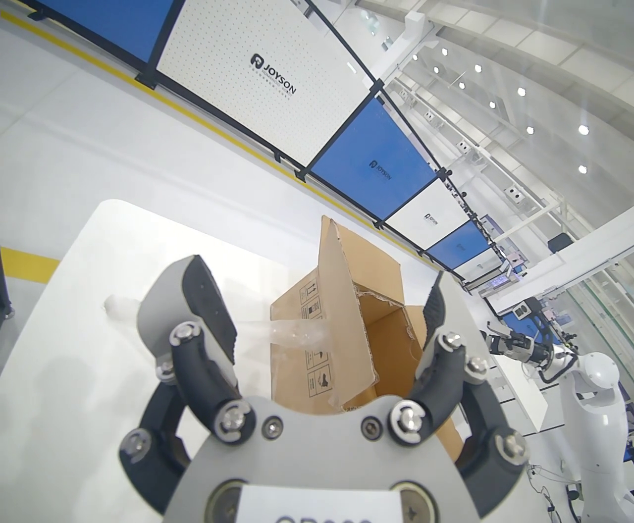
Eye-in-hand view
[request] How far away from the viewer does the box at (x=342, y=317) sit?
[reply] 0.31 metres
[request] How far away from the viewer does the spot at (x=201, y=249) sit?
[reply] 0.48 metres
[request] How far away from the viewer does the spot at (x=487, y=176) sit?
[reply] 5.77 metres
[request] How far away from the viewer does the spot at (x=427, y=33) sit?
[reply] 4.95 metres
